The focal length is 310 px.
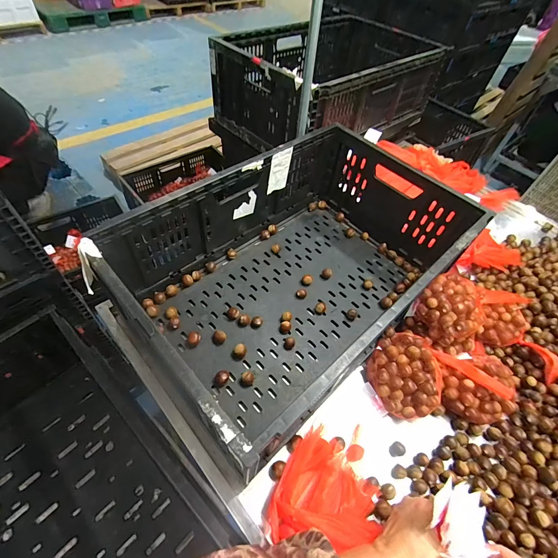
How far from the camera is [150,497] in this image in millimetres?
649

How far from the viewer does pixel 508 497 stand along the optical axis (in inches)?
18.90

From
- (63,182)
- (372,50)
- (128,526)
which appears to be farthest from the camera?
(63,182)

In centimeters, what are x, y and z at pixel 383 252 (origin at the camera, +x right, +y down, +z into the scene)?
(25.8, -6.7, 77.6)

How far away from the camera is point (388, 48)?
3.486 feet

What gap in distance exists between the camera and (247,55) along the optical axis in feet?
2.519

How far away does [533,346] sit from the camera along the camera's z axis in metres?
0.602

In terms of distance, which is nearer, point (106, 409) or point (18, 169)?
point (106, 409)

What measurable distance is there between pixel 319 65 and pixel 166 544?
1519mm

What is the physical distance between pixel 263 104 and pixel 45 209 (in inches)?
56.71

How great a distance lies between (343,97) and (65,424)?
1007 millimetres

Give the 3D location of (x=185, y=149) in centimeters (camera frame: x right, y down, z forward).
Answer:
(-76.8, -106.1, 255.8)

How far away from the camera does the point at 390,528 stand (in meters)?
0.368

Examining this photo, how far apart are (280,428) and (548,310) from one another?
665 millimetres

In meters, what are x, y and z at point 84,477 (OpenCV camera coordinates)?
(-0.413, 0.422, 0.664)

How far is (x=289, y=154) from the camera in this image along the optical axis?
0.653 m

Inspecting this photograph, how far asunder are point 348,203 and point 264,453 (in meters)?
0.605

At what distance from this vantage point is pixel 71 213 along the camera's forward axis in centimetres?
150.9

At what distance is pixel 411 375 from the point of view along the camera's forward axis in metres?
0.541

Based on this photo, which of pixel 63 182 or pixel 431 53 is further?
pixel 63 182

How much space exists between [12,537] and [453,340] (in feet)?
3.056

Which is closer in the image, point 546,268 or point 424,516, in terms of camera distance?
point 424,516

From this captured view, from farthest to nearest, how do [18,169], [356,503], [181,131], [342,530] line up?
[181,131] > [18,169] > [356,503] > [342,530]
